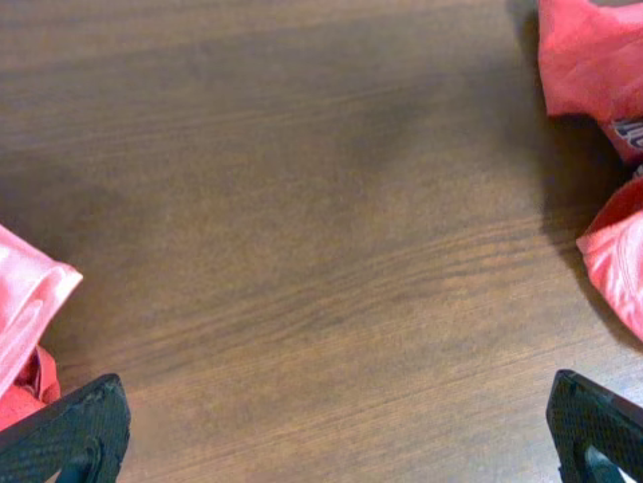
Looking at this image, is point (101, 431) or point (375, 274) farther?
point (375, 274)

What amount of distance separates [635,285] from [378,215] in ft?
0.72

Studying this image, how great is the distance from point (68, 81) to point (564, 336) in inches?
17.73

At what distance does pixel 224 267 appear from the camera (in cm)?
32.5

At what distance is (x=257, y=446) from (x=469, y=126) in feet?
1.02

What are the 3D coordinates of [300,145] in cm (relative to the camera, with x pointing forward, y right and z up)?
(36.6, -1.7, 8.0)

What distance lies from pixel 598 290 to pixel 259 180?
28.8 centimetres

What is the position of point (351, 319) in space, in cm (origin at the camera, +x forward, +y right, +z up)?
(31.8, 2.2, -5.7)

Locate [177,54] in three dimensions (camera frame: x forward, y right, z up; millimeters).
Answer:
(387, -126, 164)

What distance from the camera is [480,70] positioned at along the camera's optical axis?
1.343 ft

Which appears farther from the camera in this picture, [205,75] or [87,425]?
[205,75]

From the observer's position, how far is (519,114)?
39.5cm

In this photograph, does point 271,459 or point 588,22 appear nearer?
point 271,459

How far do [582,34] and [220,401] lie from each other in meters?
0.44

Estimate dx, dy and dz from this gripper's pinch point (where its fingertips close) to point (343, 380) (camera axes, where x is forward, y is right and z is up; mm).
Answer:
(208, 12, -63)

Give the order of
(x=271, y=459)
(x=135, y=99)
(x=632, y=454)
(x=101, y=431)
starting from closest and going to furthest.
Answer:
(x=632, y=454) < (x=101, y=431) < (x=271, y=459) < (x=135, y=99)

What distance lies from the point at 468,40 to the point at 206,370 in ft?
1.25

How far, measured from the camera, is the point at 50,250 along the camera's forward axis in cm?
32.0

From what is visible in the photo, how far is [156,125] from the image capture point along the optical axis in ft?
1.19

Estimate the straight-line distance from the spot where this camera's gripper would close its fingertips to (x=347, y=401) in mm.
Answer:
218

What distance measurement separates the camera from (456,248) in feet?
1.13

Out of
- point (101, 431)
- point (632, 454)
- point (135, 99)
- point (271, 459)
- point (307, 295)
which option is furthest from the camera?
point (135, 99)

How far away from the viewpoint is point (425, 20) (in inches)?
16.72

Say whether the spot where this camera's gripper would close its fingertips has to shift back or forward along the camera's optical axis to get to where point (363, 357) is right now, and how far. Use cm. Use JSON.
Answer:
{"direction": "forward", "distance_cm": 21.5}

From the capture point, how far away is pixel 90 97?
366 mm

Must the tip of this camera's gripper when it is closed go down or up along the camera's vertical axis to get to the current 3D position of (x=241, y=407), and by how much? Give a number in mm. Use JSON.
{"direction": "down", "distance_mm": 77}

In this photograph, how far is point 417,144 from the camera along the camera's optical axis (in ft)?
1.23
